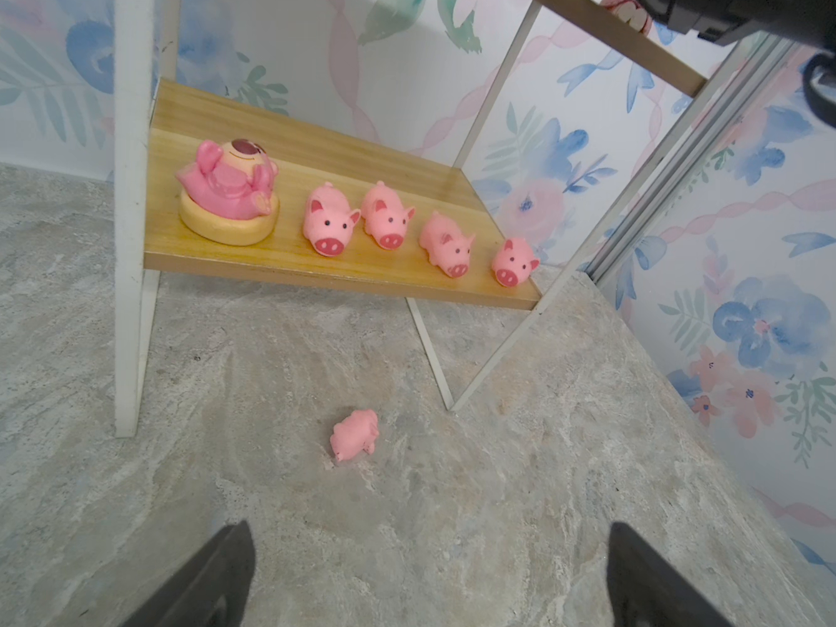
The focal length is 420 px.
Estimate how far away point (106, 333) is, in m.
0.342
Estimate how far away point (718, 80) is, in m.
0.248
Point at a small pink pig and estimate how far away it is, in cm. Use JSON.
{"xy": [329, 221], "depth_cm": 25.6}
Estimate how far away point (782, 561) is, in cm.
51.3
